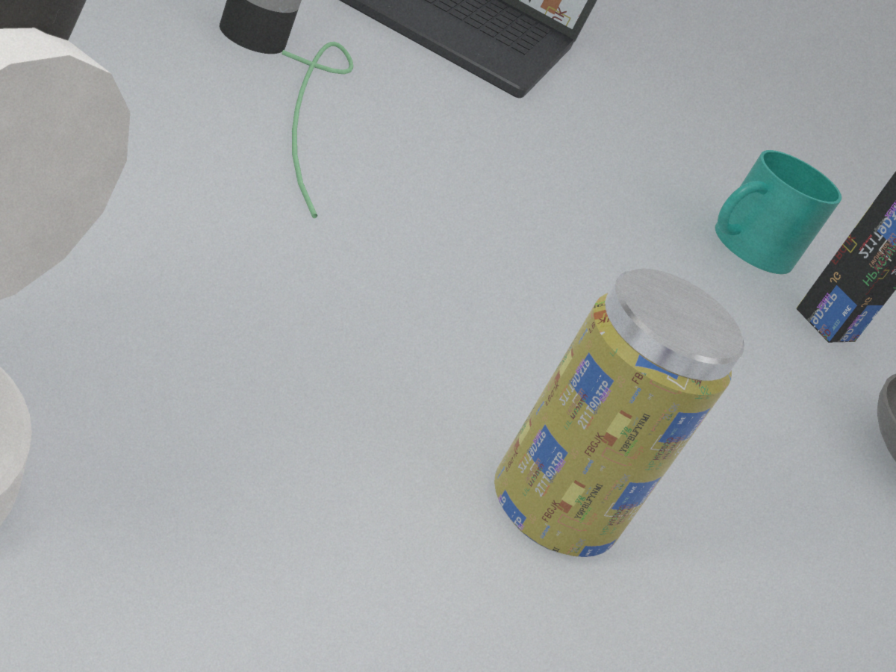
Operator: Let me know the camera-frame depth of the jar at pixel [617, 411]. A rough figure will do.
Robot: 57 cm
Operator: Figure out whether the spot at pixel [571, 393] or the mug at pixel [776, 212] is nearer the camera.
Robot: the spot at pixel [571, 393]
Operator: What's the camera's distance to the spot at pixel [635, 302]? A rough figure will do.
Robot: 57 cm
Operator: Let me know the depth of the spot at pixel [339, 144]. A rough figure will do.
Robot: 90 cm
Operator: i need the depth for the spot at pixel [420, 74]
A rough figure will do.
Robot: 107 cm
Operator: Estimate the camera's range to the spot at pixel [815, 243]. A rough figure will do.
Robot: 113 cm
